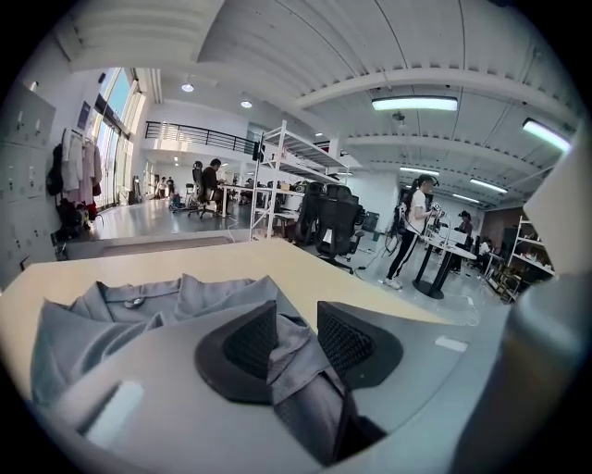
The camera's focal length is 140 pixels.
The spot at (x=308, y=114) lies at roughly 230.5 cm from the camera.
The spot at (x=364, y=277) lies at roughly 191.2 cm from the camera.
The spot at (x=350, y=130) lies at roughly 287.1 cm from the camera.
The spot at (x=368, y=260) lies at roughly 253.5 cm from the camera.
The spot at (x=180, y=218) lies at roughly 248.0 cm from the camera.
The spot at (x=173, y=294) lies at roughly 19.7 cm from the camera.
